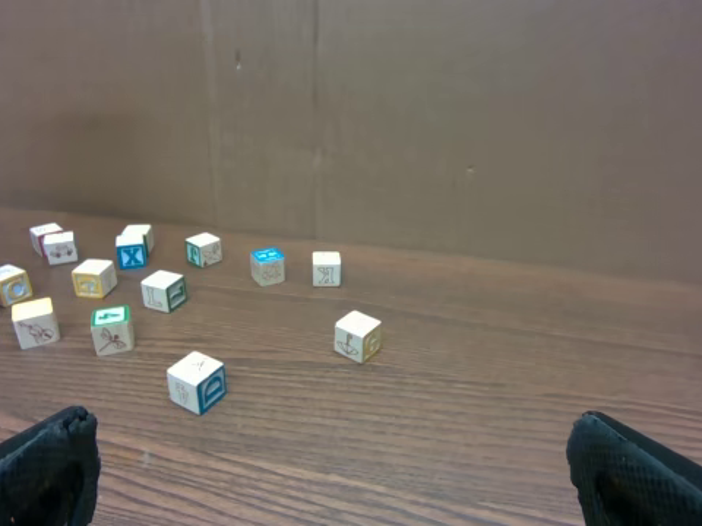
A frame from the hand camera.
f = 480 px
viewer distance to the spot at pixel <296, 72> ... 57 centimeters
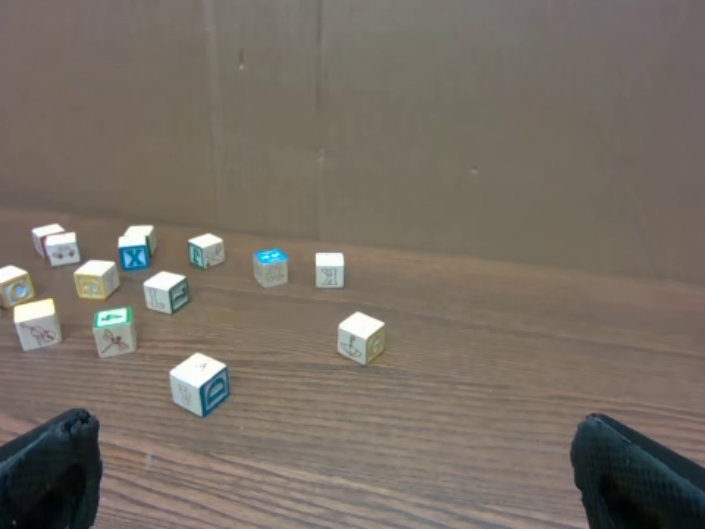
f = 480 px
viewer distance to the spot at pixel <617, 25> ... 49 centimeters
